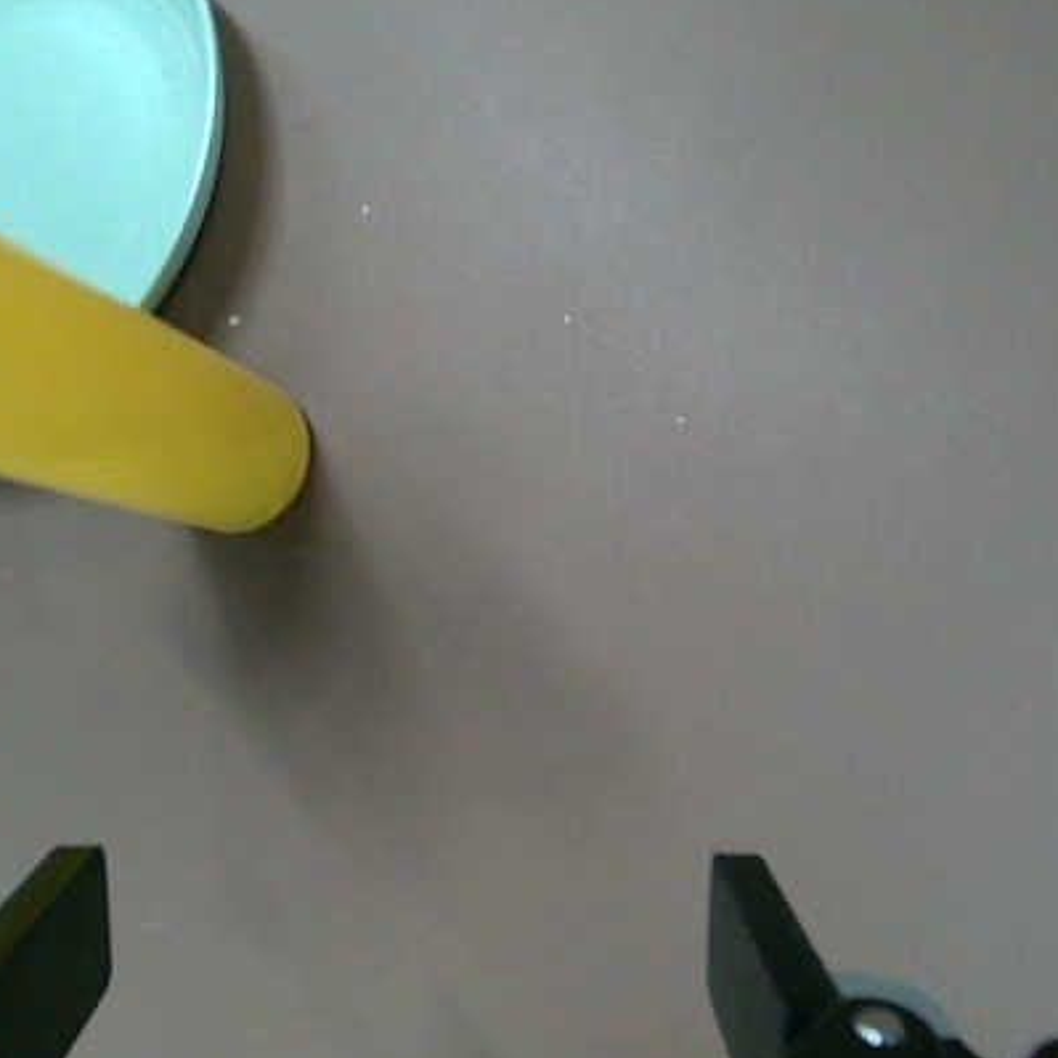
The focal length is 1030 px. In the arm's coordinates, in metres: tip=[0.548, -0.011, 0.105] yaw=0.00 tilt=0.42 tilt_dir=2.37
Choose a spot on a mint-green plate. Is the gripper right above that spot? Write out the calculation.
Mint-green plate: pixel (6, 49)
Going straight down, the gripper lands at: (568, 799)
Error right in the picture ≈ -0.195 m
Error up in the picture ≈ 0.252 m
Picture right, in the arm's axes = (cos(yaw), sin(yaw)) = (cos(0.00), sin(0.00)) = (1.000, 0.000)
Picture up, in the arm's axes = (-sin(yaw), cos(yaw)) = (0.000, 1.000)
Move = error right × picture right + error up × picture up = -0.195 × (1.000, 0.000) + 0.252 × (0.000, 1.000) = (-0.195, 0.252) m
Goal = tip + move = (0.548, -0.011) + (-0.195, 0.252) = (0.353, 0.241) m
Distance to move = √((-0.195)² + 0.252²) = 0.319 m
Lined up (within 0.02 m)? 0.319 ≥ 0.02, so no
